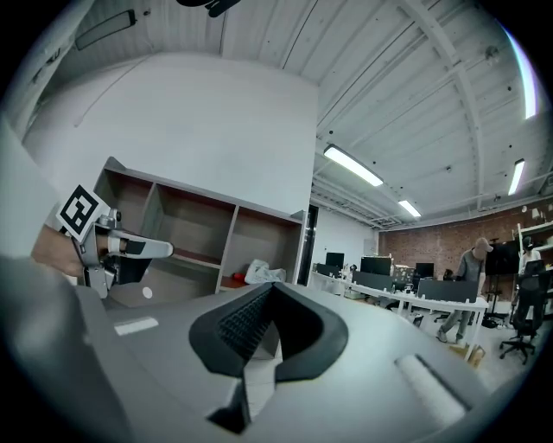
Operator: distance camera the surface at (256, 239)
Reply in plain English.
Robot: 0.55 m from the camera.
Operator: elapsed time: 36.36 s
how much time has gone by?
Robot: 36.36 seconds
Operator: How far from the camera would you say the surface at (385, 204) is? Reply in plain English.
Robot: That's 2.97 m.
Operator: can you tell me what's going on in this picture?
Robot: it's a wide fisheye view from a gripper in a workspace, with another gripper on the left by some shelving and a person near the desks in the background.
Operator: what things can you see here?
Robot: there's a black and grey gripper, an open shelf unit, desks with monitors, an office chair, ceiling lights and a person.
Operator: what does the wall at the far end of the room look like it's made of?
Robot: reddish-brown brick
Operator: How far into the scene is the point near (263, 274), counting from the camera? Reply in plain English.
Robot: It's about 0.45 m away.
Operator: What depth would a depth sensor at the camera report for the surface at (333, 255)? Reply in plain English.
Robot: The camera is 2.92 m from the surface at (333, 255).
